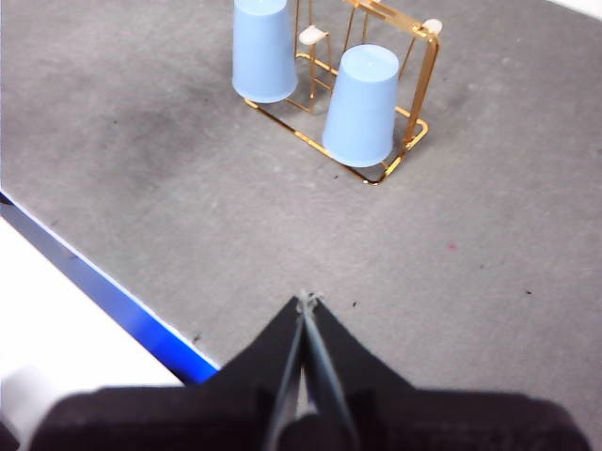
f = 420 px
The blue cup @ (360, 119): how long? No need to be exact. 126 millimetres.
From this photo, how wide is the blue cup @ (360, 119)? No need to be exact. 65 millimetres.
